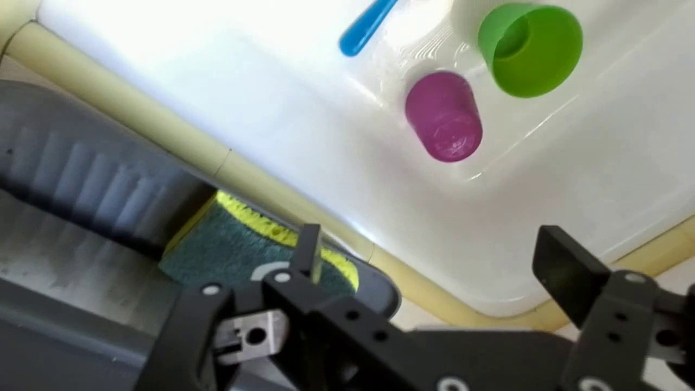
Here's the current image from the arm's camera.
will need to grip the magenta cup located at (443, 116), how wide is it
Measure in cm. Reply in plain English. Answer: A grasp on the magenta cup located at (443, 116) requires a jaw opening of about 6.5 centimeters.
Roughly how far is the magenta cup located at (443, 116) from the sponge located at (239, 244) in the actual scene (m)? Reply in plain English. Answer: A string stretched from the magenta cup located at (443, 116) to the sponge located at (239, 244) would measure 0.229 meters.
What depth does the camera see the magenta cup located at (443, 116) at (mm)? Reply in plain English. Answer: The magenta cup located at (443, 116) has a depth from the camera of 377 millimeters.
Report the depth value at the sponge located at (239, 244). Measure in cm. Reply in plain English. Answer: The estimated depth of the sponge located at (239, 244) from the camera is 25.0 centimeters.
